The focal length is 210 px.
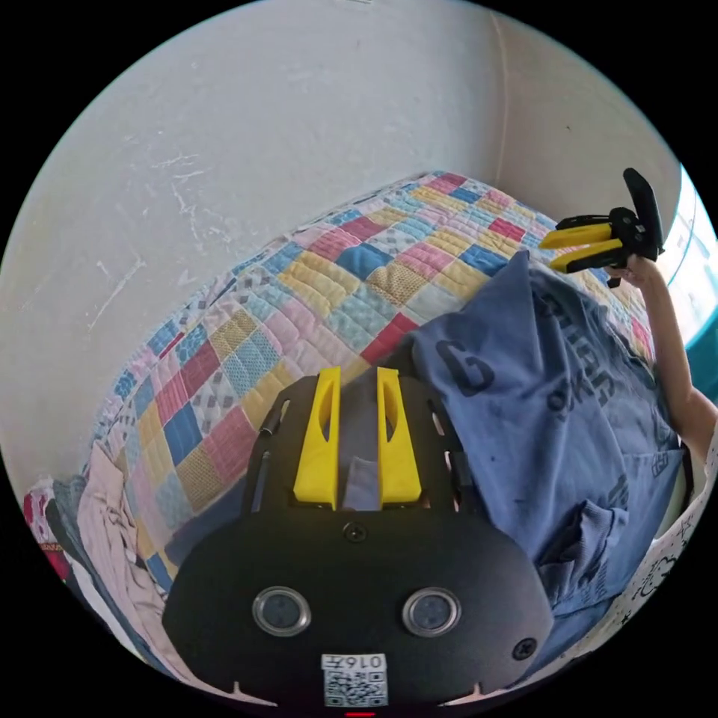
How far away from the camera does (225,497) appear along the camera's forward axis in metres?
0.183

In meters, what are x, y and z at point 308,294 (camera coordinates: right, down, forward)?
(-0.079, -0.104, 0.290)

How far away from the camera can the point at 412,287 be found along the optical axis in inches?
10.65

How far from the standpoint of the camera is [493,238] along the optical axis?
0.313 m

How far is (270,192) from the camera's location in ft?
0.958

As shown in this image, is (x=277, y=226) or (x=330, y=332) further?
(x=277, y=226)

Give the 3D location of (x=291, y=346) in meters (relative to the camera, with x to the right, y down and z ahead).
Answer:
(-0.091, -0.024, 0.258)

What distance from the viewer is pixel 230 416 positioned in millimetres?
230

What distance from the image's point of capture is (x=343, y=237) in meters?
0.334

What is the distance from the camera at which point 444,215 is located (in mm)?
357

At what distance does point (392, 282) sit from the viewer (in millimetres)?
276

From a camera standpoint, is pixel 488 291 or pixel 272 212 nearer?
pixel 488 291

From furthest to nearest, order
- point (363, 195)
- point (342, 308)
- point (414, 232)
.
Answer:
point (363, 195) > point (414, 232) > point (342, 308)

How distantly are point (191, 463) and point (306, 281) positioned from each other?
1.030ft

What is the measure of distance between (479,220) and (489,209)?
0.078m

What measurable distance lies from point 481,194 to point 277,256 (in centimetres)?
53.7

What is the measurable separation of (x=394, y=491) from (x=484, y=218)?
0.526 meters

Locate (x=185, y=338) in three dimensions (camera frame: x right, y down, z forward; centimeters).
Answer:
(-32.5, -4.9, 30.2)

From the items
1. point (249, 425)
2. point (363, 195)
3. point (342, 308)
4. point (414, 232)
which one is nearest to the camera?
point (249, 425)

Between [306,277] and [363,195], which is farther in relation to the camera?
[363,195]

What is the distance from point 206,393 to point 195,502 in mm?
153

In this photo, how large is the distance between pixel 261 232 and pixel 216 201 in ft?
0.368

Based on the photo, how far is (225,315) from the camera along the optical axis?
306 millimetres
